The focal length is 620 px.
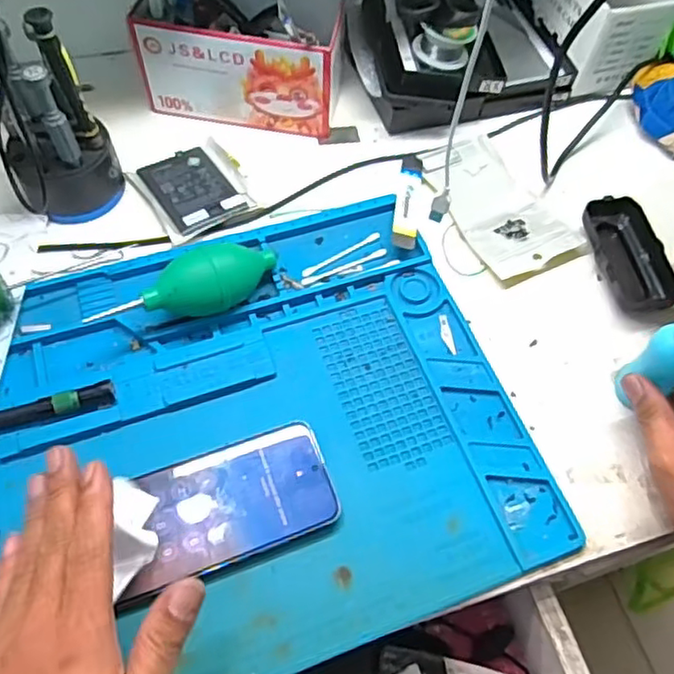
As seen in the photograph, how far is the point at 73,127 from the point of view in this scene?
484 millimetres

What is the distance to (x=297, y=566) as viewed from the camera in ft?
1.305

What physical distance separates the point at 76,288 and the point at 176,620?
0.907 feet

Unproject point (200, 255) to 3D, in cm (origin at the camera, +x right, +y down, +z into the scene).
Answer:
(-9.8, -5.9, 45.5)

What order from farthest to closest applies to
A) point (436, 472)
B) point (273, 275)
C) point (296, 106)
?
point (296, 106) → point (273, 275) → point (436, 472)

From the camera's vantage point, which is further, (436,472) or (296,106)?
(296,106)

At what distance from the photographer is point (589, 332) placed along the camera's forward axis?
1.634 ft

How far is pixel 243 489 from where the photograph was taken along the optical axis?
0.412 m

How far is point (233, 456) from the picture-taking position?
16.73 inches

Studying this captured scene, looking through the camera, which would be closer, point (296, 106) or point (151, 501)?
point (151, 501)

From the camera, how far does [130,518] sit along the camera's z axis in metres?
0.394

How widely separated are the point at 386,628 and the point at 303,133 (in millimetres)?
434

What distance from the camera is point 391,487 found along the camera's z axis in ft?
1.390

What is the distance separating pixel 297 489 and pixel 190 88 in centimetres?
38.5

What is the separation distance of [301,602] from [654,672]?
946mm

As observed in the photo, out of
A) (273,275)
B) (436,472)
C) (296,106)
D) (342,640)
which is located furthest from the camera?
(296,106)

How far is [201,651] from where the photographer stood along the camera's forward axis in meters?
0.370

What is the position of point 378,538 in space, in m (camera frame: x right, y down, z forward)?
(0.027, 0.129, 0.405)

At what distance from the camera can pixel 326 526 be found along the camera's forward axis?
1.321 feet

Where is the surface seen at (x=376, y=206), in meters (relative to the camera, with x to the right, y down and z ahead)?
(0.035, -0.114, 0.541)

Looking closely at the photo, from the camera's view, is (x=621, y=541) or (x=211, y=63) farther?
(x=211, y=63)

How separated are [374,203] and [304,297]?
0.370 ft

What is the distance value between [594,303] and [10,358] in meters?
0.456
